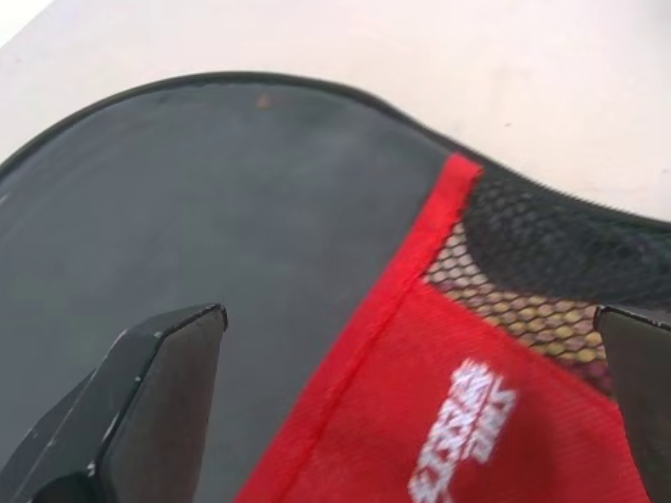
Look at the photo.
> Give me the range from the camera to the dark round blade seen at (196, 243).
175 millimetres from the camera.
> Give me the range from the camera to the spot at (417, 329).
144 millimetres from the camera.
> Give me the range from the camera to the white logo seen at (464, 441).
121 millimetres from the camera.
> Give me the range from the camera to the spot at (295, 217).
178 millimetres from the camera.
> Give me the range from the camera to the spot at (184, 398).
81 millimetres from the camera.
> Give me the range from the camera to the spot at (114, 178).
196 millimetres from the camera.
